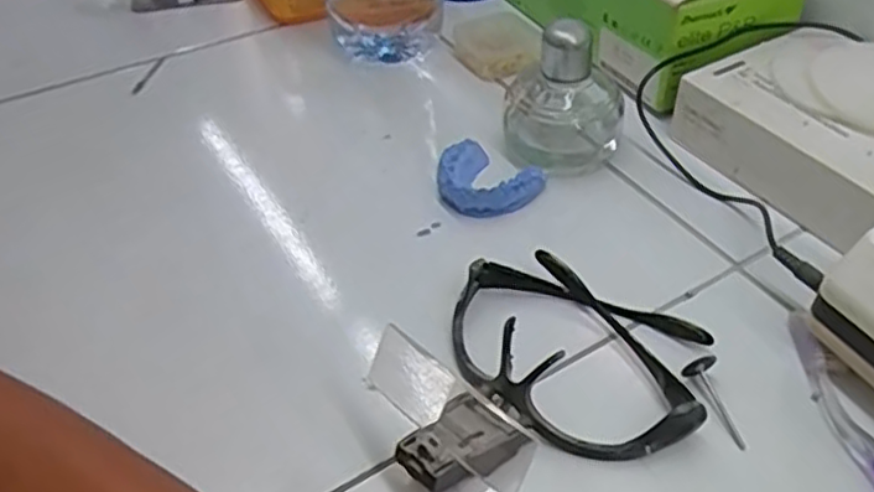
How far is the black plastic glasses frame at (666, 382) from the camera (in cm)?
37.4
